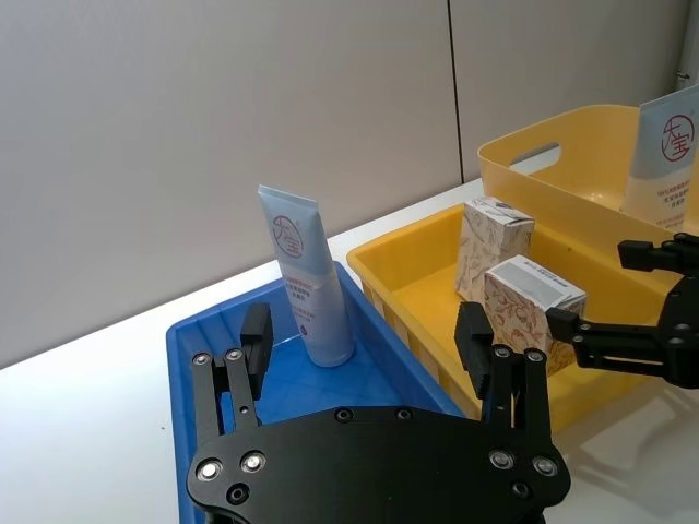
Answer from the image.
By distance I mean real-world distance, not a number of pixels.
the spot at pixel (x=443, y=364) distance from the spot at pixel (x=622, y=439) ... 14 cm.
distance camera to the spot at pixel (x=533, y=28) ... 58 cm.
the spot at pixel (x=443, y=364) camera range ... 30 cm.
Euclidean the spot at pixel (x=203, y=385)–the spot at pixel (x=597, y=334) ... 18 cm.
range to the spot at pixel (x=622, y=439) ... 30 cm.
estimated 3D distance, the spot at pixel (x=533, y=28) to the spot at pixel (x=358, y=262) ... 43 cm.
